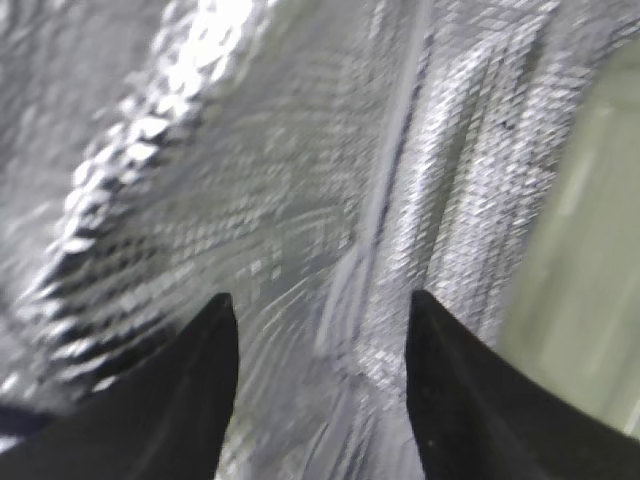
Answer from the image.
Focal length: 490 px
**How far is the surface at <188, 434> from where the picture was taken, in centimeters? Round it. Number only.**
8

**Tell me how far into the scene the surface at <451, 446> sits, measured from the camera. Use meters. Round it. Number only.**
0.08

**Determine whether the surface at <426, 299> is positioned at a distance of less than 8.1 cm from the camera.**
No

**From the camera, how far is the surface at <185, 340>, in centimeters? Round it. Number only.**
9

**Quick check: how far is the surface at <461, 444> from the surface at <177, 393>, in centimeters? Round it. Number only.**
5

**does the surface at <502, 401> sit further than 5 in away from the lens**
No

